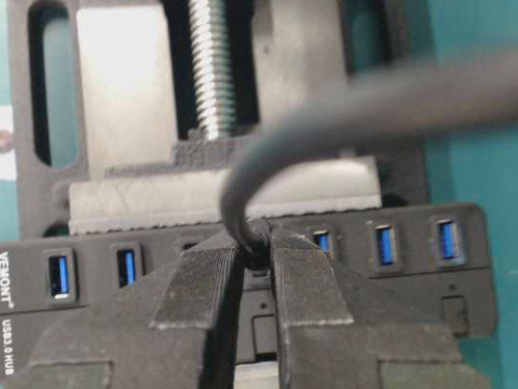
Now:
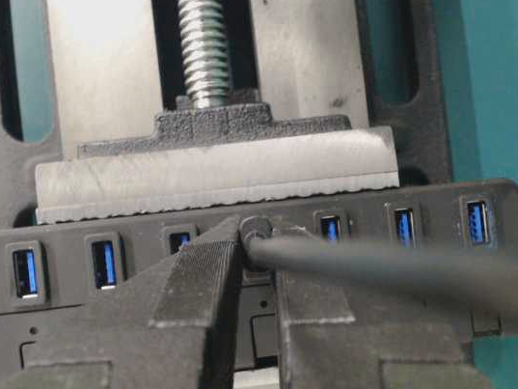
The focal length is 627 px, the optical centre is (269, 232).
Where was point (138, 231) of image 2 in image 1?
[156, 241]
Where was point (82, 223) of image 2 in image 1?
[108, 234]
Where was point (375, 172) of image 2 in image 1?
[360, 194]
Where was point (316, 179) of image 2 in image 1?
[309, 199]
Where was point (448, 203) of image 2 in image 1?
[421, 222]
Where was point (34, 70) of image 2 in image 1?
[63, 107]
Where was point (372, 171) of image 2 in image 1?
[357, 193]
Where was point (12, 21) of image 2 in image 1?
[45, 64]
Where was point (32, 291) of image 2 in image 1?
[63, 291]
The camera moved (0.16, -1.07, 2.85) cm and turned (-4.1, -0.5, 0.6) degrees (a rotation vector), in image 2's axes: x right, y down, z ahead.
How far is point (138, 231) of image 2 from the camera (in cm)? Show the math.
Same point in image 1: (156, 241)
Lens distortion: small
Corrected for the turn = (156, 241) rotated by (4.1, 0.5, -0.6) degrees = (161, 197)
Shift in y = 197 − 231 = -34 px
Pixels from centre = 197 − 232 = -35 px
Depth = (focal length × move down − pixels from centre × move ahead) ÷ shift = (627 × (-1.07) − (-35) × 2.85) ÷ (-34) = (-670.89 − (-99.75)) ÷ (-34) = -571.14 ÷ (-34) = 16.8 cm
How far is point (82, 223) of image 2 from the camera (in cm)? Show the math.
Same point in image 1: (108, 234)
Lens distortion: small
Corrected for the turn = (108, 234) rotated by (4.1, 0.5, -0.6) degrees = (113, 191)
Shift in y = 191 − 223 = -32 px
Pixels from centre = 191 − 232 = -41 px
Depth = (focal length × move down − pixels from centre × move ahead) ÷ shift = (627 × (-1.07) − (-41) × 2.85) ÷ (-32) = (-670.89 − (-116.85)) ÷ (-32) = -554.04 ÷ (-32) = 17.3 cm
